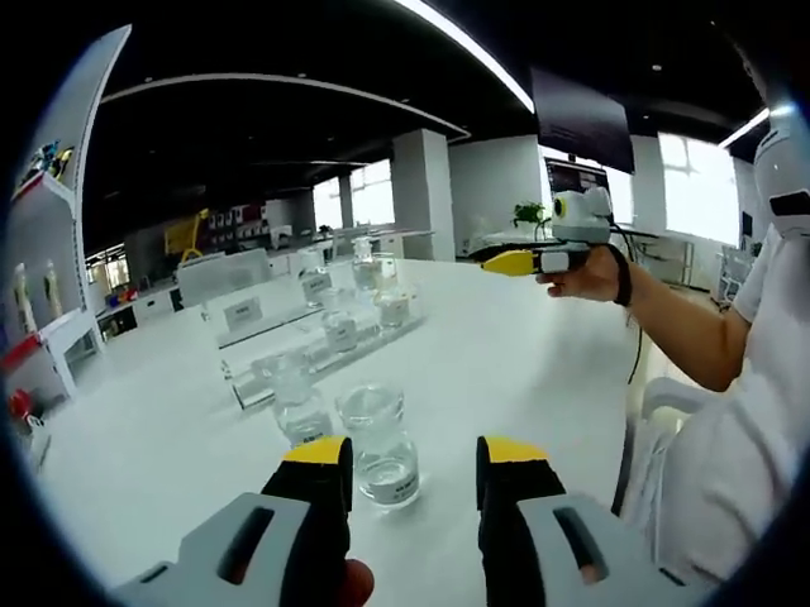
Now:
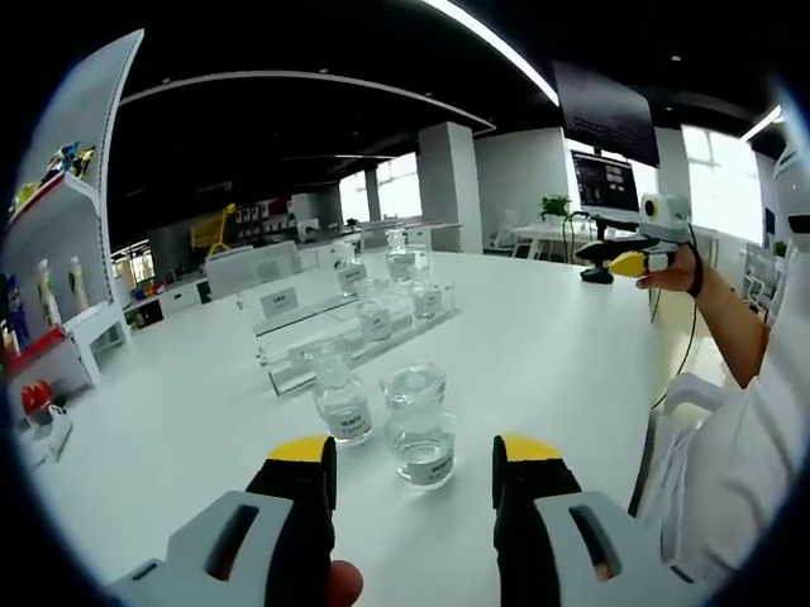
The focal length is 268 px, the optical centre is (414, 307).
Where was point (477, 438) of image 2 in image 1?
[442, 453]
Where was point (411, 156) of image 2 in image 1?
[385, 162]
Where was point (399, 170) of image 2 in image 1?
[372, 176]
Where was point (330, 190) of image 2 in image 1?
[304, 196]
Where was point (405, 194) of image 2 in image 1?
[378, 200]
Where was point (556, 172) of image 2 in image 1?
[529, 179]
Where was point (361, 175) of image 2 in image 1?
[334, 181]
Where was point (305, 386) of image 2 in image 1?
[266, 401]
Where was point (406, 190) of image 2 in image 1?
[379, 197]
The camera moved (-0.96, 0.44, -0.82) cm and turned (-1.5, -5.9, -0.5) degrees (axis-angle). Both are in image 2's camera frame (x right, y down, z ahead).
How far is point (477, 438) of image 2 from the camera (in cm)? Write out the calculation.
Same point in image 1: (442, 453)
Lens distortion: too large to triangulate
Estimated depth ≈ 20.7 cm
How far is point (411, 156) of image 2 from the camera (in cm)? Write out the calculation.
Same point in image 1: (385, 162)
Lens distortion: too large to triangulate
Estimated depth ≈ 495.4 cm
